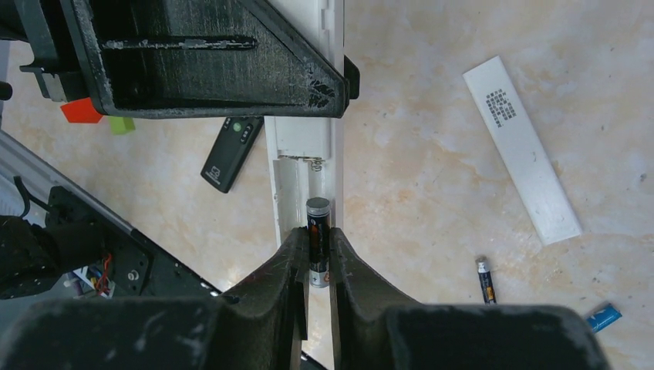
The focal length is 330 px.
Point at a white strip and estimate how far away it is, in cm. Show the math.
Pixel: (487, 79)
Edges: (480, 65), (563, 239)
Apparent size = √((563 - 480)² + (239 - 65)²) = 193 px
Real size ≈ 15.0 cm
Depth = focal length · real size / apparent size = 330 · 15.0 / 193 = 25.6 cm
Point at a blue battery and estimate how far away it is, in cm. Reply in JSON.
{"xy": [607, 314], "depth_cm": 25.0}
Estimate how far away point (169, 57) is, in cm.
11.5
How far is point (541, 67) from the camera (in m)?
0.248
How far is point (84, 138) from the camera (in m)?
0.444
